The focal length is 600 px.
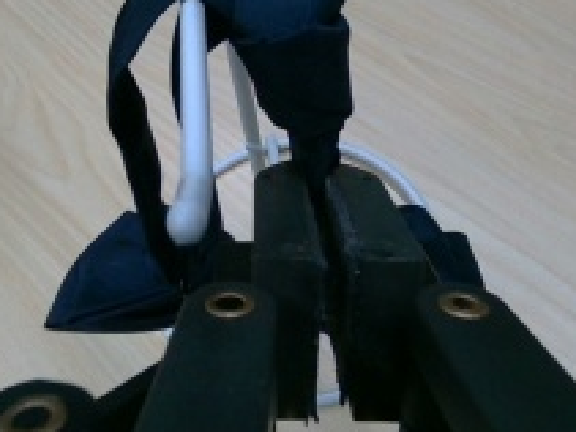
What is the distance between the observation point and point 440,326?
0.070 m

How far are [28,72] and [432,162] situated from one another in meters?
0.257

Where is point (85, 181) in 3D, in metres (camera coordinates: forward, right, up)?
(0.322, -0.112, 0.019)

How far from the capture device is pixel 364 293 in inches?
3.14

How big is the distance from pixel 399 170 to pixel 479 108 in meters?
0.062

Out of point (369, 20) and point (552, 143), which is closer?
point (552, 143)

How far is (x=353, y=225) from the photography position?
0.291 ft

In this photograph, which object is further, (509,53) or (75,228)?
(509,53)

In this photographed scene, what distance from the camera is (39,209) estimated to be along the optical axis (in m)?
0.316

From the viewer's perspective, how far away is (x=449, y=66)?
0.340 m

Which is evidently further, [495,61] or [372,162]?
[495,61]

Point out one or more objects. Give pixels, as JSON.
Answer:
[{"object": "dark blue fabric strap", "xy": [285, 25]}]

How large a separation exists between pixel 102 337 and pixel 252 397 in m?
0.239

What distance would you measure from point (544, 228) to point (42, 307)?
0.245 metres

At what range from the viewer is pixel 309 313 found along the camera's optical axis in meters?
0.080

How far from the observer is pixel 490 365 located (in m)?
0.063

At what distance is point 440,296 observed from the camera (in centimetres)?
7.6

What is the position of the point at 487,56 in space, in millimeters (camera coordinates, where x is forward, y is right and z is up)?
(342, 115, 93)
